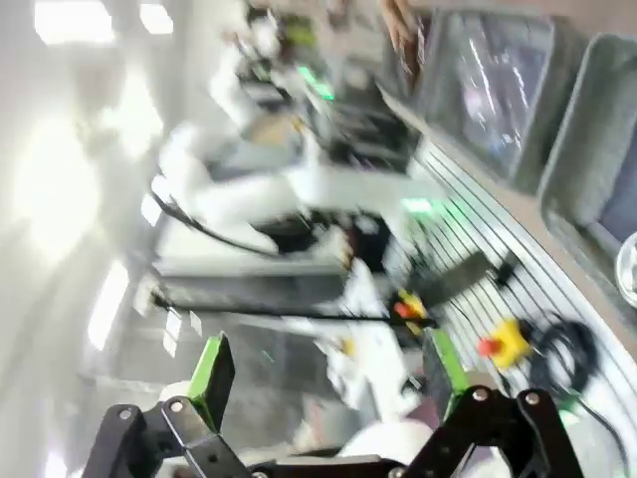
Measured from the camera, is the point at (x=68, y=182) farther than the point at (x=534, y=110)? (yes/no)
yes
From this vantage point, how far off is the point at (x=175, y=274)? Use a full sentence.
Looking through the camera, the point at (x=175, y=274) is about 10.7 ft away.
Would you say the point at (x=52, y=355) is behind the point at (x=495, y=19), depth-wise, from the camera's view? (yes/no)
yes
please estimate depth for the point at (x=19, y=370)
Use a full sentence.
Looking through the camera, the point at (x=19, y=370) is about 5.5 ft away.
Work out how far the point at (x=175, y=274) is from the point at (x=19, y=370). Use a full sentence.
Measured point to point, the point at (x=175, y=274) and the point at (x=19, y=370) are 5.9 ft apart.
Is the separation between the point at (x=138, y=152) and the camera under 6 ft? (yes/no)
no
